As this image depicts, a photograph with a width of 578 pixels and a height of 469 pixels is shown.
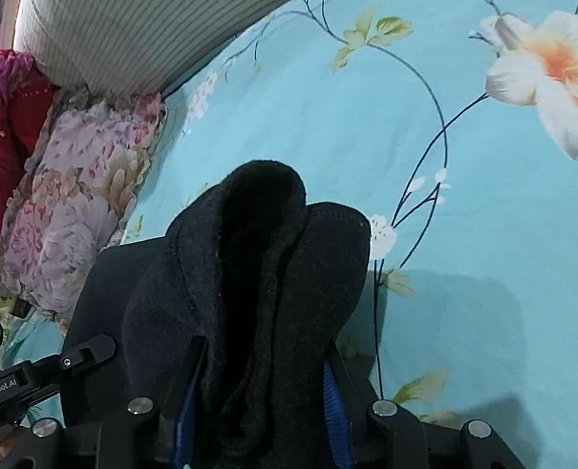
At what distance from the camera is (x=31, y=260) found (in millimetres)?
424

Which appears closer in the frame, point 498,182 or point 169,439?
point 169,439

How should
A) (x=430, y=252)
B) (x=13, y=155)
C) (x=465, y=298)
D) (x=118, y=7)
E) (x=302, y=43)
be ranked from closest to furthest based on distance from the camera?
(x=465, y=298)
(x=430, y=252)
(x=302, y=43)
(x=118, y=7)
(x=13, y=155)

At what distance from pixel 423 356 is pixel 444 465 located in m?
0.09

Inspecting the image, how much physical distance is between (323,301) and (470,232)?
97mm

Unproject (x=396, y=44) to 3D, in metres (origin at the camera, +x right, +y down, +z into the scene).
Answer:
(0.079, -0.137, 0.199)

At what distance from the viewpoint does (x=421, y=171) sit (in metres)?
0.18

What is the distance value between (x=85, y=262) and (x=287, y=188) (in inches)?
18.03

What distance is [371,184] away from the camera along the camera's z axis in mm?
199

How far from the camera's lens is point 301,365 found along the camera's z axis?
0.10 m

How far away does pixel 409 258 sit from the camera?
0.17 metres

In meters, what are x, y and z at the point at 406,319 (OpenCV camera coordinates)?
(0.061, 0.043, 0.159)

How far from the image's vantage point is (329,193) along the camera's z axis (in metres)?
0.22

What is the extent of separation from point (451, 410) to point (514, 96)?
0.17 metres

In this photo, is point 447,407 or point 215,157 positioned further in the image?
point 215,157

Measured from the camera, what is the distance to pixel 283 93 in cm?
26.8

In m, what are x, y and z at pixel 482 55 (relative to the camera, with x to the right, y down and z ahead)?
(0.125, -0.117, 0.161)

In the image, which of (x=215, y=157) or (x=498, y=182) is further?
(x=215, y=157)

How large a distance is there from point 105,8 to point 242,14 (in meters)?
0.19

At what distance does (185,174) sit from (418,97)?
10.63 inches

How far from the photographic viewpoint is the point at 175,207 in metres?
0.36

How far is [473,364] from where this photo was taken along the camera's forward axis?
0.13 m

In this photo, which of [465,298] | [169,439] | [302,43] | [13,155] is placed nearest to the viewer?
[169,439]
